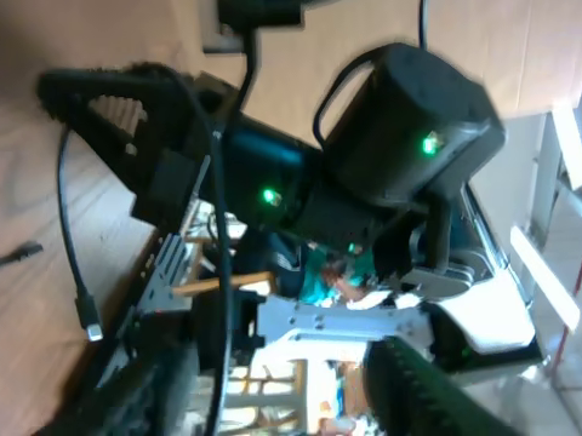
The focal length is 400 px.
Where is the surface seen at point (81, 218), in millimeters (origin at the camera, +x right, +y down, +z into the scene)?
(-229, 1, 424)

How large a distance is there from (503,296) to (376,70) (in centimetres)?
22.9

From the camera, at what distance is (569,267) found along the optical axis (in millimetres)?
4052

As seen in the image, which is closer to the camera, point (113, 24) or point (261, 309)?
point (261, 309)

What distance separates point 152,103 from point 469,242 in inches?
8.15

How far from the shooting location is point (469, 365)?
0.383 meters

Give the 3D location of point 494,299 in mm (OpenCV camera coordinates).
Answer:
(162, 65, 317)

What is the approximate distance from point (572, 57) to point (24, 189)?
1.003 m

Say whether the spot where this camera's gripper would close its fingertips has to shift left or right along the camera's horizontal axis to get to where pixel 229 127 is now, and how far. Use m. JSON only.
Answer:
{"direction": "left", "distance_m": 0.028}

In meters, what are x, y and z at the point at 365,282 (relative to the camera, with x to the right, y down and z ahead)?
(0.047, 0.041, 0.248)

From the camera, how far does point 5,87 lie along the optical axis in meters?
0.343

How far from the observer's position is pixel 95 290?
0.430 m

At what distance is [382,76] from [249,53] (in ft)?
0.221

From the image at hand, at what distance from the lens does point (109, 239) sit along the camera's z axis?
47.0cm

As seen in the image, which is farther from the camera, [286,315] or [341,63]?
[341,63]

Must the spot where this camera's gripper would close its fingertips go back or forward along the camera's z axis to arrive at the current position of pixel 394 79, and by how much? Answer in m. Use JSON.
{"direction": "forward", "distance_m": 0.075}

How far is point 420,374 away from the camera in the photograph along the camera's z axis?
0.073 metres

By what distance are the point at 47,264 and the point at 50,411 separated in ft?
0.435

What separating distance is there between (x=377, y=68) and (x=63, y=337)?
374 mm

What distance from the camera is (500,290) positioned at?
310 mm

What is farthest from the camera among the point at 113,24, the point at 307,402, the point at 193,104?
the point at 307,402

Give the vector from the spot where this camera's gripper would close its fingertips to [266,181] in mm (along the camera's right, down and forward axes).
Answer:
(-10, -54, 115)

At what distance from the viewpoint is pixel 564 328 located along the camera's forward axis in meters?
4.180

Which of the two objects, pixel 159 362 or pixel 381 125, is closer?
pixel 159 362

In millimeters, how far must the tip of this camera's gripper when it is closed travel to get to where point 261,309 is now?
327

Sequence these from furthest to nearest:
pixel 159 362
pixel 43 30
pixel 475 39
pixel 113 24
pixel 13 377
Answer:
pixel 475 39
pixel 113 24
pixel 43 30
pixel 13 377
pixel 159 362

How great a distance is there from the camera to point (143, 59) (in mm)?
619
